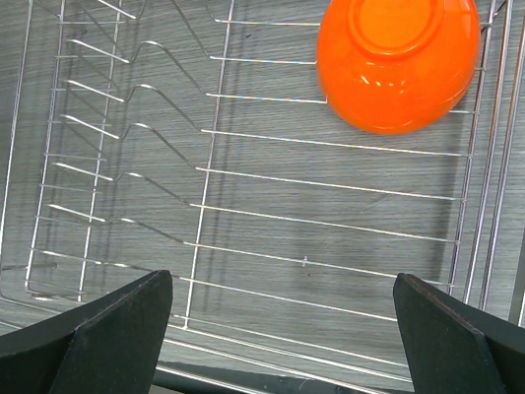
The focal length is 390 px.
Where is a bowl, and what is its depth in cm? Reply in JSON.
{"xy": [397, 59], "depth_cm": 21.7}
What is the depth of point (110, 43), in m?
0.36
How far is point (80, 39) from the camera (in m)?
0.37
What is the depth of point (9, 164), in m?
0.36
